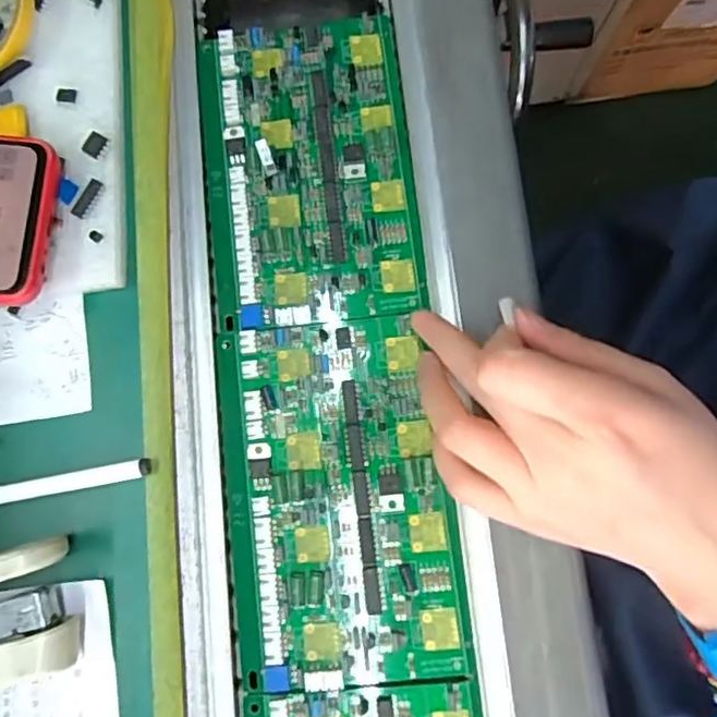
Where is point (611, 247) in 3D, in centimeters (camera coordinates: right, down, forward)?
(16.9, -7.5, 44.2)

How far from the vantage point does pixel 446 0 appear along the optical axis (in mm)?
310

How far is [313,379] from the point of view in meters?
0.291

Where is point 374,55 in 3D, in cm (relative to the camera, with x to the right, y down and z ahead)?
(0.7, -15.2, 31.8)

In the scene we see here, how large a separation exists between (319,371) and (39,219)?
143mm

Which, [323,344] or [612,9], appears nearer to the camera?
[323,344]

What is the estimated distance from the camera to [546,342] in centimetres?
24.2

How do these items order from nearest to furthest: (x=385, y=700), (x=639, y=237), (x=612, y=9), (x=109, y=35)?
(x=385, y=700)
(x=109, y=35)
(x=639, y=237)
(x=612, y=9)

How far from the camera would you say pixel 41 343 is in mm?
286

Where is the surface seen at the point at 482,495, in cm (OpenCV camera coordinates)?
(4.6, 5.1, 24.5)

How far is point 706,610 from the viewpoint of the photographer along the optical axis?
24.2 cm

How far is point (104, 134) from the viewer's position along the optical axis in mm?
289

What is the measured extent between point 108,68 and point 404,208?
6.19 inches

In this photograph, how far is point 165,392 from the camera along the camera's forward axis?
27.2 centimetres

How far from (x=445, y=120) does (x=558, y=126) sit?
953 millimetres

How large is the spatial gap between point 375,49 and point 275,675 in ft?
0.968

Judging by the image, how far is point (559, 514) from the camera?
0.239 meters

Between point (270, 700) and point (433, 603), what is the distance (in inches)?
3.10

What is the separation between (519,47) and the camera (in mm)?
373

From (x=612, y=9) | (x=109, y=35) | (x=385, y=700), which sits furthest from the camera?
(x=612, y=9)

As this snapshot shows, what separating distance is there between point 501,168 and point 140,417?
19.9cm

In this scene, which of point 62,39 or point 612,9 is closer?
point 62,39

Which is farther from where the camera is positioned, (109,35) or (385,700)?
(109,35)
